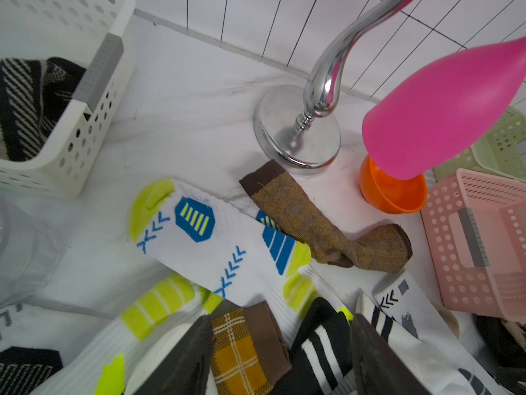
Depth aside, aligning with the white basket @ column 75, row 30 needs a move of 0.243 m to the left and 0.136 m up.
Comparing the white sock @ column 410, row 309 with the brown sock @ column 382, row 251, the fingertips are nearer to the brown sock.
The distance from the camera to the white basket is 0.272 m.
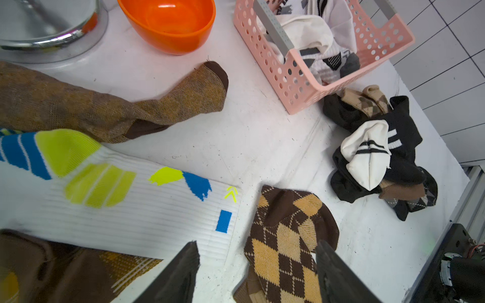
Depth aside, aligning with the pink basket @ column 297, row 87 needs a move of 0.065 m to the right and 0.056 m up.
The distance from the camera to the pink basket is 0.239 m.
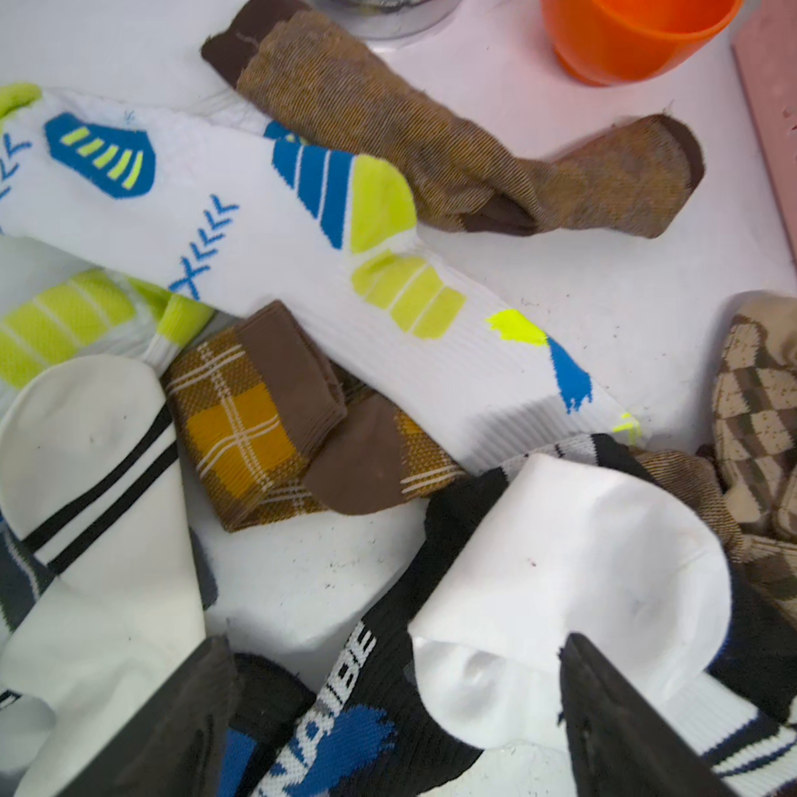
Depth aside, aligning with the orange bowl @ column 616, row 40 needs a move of 0.122 m to the right and 0.139 m up.
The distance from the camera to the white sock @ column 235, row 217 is 0.206 m.
